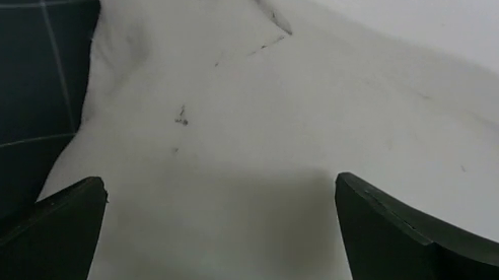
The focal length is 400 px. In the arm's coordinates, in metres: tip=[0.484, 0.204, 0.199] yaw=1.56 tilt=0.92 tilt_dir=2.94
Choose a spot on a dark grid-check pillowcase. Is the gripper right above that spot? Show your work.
Dark grid-check pillowcase: pixel (2, 6)
Spot straight below the gripper: (212, 180)
Error right in the picture: about -0.116 m
Error up in the picture: about 0.107 m
Picture right, in the arm's axes = (cos(yaw), sin(yaw)) = (cos(1.56), sin(1.56)) = (0.011, 1.000)
Picture up, in the arm's axes = (-sin(yaw), cos(yaw)) = (-1.000, 0.011)
Move = error right * picture right + error up * picture up = -0.116 * (0.011, 1.000) + 0.107 * (-1.000, 0.011) = (-0.108, -0.115) m
Target = tip + move = (0.484, 0.204) + (-0.108, -0.115) = (0.376, 0.089) m
Length of the move = sqrt((-0.108)^2 + (-0.115)^2) = 0.158 m
Lined up (within 0.02 m)? 0.158 >= 0.02, so no
